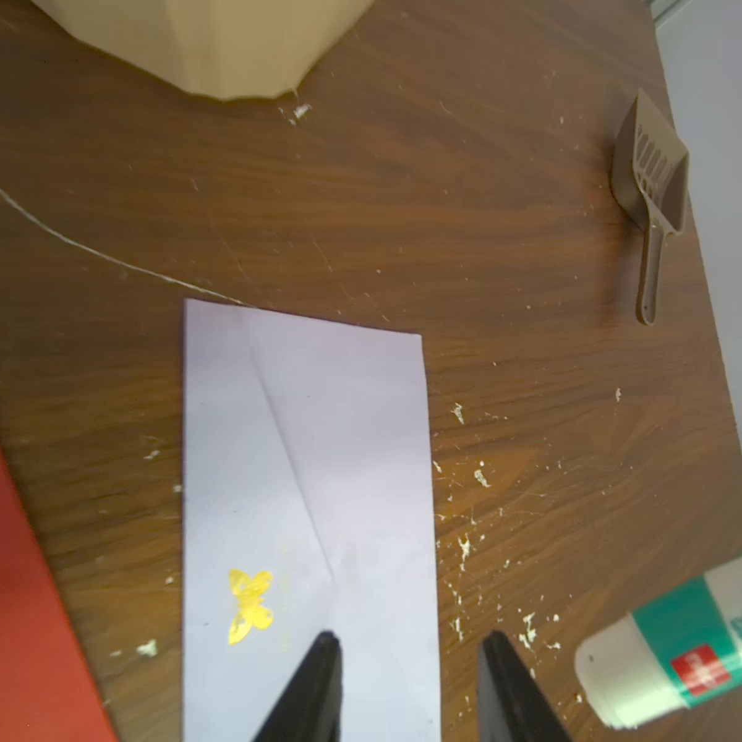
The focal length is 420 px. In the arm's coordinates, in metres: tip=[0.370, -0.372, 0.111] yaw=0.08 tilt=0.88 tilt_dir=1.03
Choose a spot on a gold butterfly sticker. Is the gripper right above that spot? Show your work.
Gold butterfly sticker: pixel (249, 605)
Going straight down, the gripper lands at: (282, 578)
Error right in the image ~ -0.012 m
Error up in the image ~ -0.008 m
Image right, in the arm's axes = (cos(yaw), sin(yaw)) = (cos(0.08), sin(0.08)) = (0.997, 0.080)
Image up, in the arm's axes = (-sin(yaw), cos(yaw)) = (-0.080, 0.997)
Move = error right * image right + error up * image up = -0.012 * (0.997, 0.080) + (-0.008) * (-0.080, 0.997) = (-0.011, -0.009) m
Target = tip + move = (0.370, -0.372) + (-0.011, -0.009) = (0.359, -0.381) m
Distance to move = sqrt((-0.011)**2 + (-0.009)**2) = 0.014 m
Lined up (within 0.02 m)? 0.014 < 0.02, so yes
